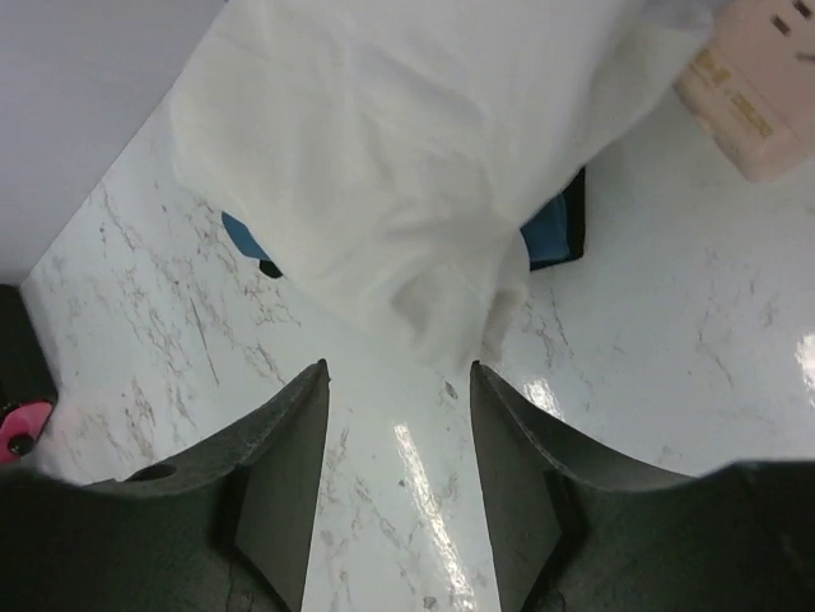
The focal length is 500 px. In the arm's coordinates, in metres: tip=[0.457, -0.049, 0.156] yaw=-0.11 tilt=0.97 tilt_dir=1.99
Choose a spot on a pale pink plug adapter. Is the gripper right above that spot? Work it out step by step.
Pale pink plug adapter: at (748, 88)
Spot straight below the gripper: (562, 328)
Gap right in the picture ≈ 0.081 m
Gap up in the picture ≈ 0.092 m
Picture right, in the arm's axes = (cos(yaw), sin(yaw)) = (cos(-0.11), sin(-0.11)) = (0.994, -0.110)
Picture up, in the arm's axes = (-sin(yaw), cos(yaw)) = (0.110, 0.994)
Move = gap right × picture right + gap up × picture up = 0.081 × (0.994, -0.110) + 0.092 × (0.110, 0.994) = (0.091, 0.083) m
Goal = tip + move = (0.457, -0.049) + (0.091, 0.083) = (0.548, 0.034) m
Distance to move = √(0.091² + 0.083²) = 0.123 m
Lined up (within 0.02 m)? 0.123 ≥ 0.02, so no
